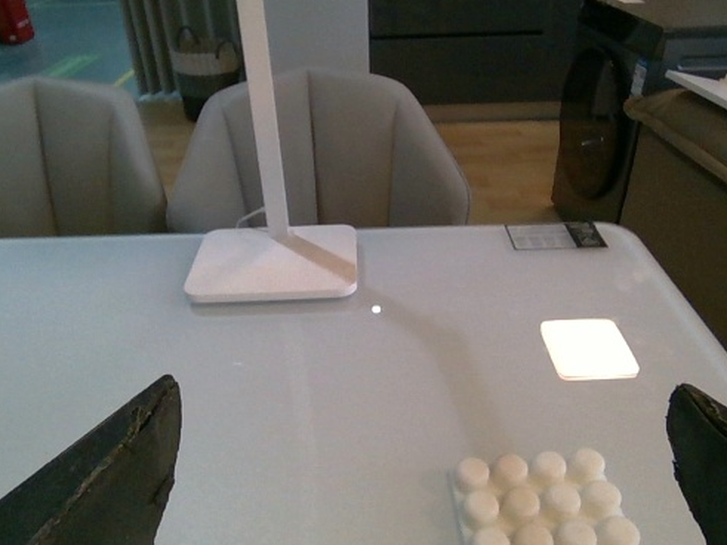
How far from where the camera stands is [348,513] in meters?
0.494

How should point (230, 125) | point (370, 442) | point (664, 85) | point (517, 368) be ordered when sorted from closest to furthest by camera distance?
point (370, 442) < point (517, 368) < point (230, 125) < point (664, 85)

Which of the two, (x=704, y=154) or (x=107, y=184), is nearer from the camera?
(x=107, y=184)

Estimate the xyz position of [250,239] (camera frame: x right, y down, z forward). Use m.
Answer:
(-0.161, -0.048, 0.848)

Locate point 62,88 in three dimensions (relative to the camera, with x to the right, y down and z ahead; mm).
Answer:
(-526, -323, 1033)

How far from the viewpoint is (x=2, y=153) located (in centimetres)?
104.9

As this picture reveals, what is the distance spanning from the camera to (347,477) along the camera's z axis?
52.5cm

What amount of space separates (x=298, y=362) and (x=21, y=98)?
774 mm

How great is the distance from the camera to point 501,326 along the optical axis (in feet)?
2.293

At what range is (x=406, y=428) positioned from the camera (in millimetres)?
571

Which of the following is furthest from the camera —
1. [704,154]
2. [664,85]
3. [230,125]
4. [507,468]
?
[664,85]

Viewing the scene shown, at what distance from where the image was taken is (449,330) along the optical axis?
693 mm

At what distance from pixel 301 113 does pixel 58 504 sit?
1044 mm

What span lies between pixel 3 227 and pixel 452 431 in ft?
3.087

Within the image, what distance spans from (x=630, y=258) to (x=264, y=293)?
0.507 metres

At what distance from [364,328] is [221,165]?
17.56 inches

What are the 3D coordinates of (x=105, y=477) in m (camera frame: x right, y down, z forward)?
(-0.033, 0.026, 0.076)

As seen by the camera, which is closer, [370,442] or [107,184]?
[370,442]

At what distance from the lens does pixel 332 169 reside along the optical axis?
107.6 cm

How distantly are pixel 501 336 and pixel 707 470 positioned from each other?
606 mm

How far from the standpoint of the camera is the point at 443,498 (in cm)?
50.2

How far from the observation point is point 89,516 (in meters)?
0.073

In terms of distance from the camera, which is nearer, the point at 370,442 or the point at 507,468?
the point at 507,468
